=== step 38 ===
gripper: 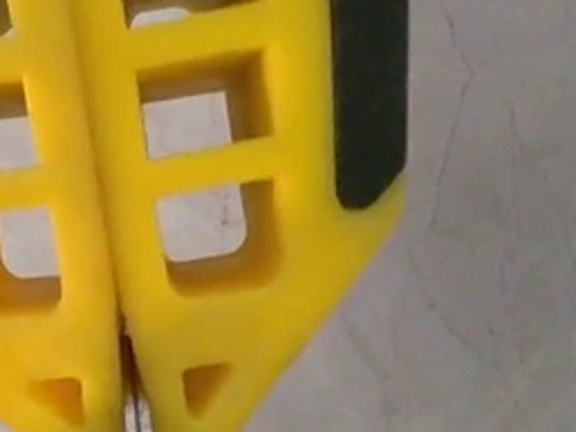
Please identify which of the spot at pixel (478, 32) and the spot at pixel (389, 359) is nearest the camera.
The spot at pixel (389, 359).
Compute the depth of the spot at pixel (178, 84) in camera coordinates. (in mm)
74 millimetres.
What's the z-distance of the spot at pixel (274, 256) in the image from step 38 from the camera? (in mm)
80 millimetres.
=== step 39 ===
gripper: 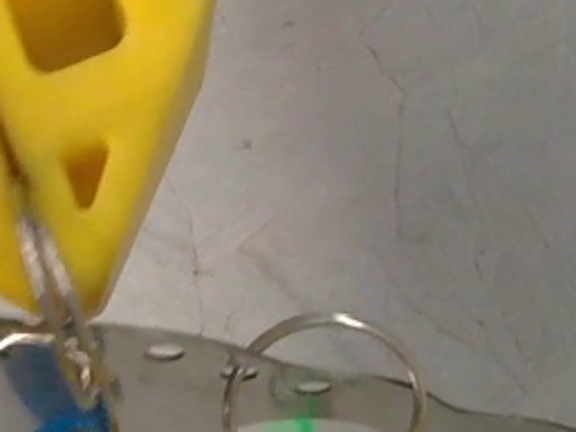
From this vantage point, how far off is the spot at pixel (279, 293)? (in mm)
287 millimetres.
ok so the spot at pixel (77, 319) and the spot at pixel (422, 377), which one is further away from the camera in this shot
The spot at pixel (422, 377).
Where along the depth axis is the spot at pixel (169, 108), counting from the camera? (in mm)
83 millimetres.
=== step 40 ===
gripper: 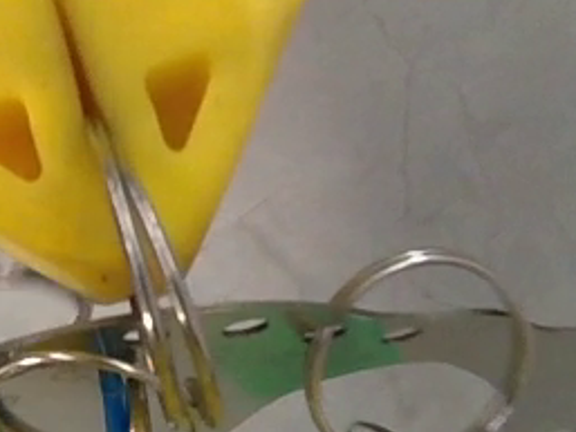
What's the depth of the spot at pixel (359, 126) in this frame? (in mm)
299 millimetres.
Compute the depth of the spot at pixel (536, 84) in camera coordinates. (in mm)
313 millimetres.
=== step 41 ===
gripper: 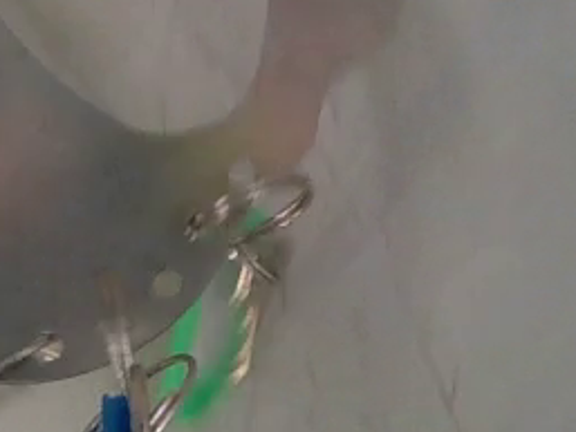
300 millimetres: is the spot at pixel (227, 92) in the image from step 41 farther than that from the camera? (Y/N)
N.
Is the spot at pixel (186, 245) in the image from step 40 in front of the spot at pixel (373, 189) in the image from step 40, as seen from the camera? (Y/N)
Y.
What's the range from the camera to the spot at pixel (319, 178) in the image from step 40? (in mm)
288 millimetres.
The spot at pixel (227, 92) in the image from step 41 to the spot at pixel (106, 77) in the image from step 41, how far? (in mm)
27 millimetres.
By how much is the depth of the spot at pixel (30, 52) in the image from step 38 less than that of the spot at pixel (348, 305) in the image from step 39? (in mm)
219 millimetres.
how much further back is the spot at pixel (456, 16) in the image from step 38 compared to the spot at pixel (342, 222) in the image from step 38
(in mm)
254 millimetres.
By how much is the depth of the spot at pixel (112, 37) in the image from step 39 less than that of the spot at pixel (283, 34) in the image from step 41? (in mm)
113 millimetres.
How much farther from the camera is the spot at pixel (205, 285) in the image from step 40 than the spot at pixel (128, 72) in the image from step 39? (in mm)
184 millimetres.
